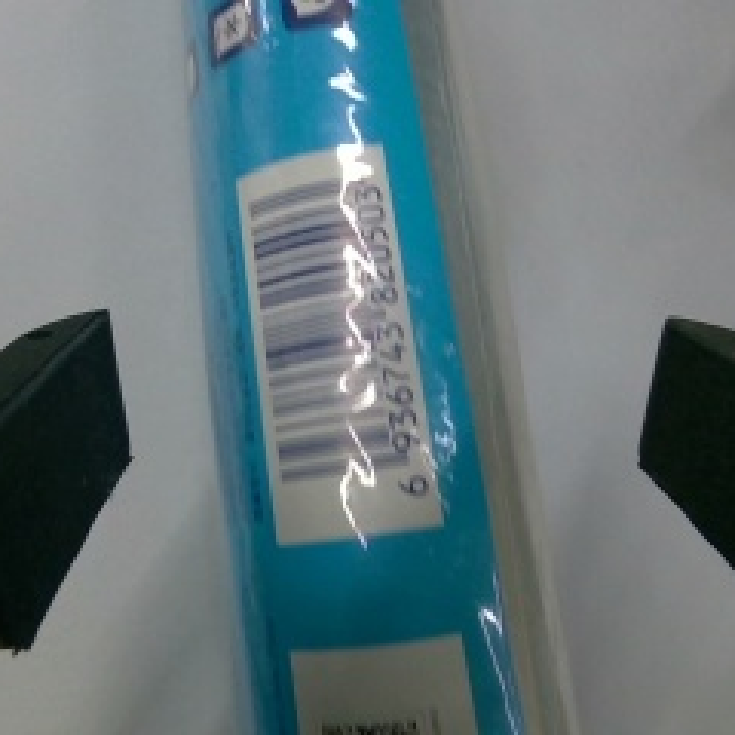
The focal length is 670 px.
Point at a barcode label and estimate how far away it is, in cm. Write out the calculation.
Pixel: (356, 488)
Edges: (305, 156), (361, 538)
Size in pixels = √((361 − 305)² + (538 − 156)²) = 386 px
Physical size ≈ 6.0 cm
Depth = focal length × physical size ÷ size in pixels = 670 × 6.0 ÷ 386 = 10.4 cm
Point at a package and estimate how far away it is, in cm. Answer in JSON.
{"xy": [399, 623], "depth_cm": 9.4}
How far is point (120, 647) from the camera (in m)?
0.146
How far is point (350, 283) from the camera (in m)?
0.103
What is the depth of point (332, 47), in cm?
10.8
